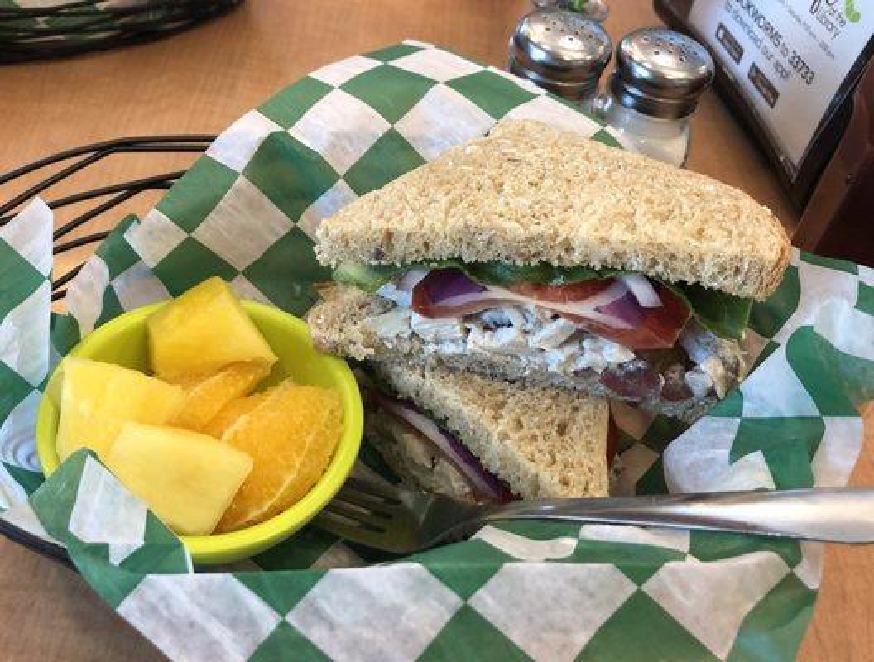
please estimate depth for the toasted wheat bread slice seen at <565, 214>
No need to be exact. Approximately 44 cm
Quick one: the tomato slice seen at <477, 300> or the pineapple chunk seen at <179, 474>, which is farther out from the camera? The tomato slice
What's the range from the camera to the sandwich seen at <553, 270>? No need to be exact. Approximately 45 cm
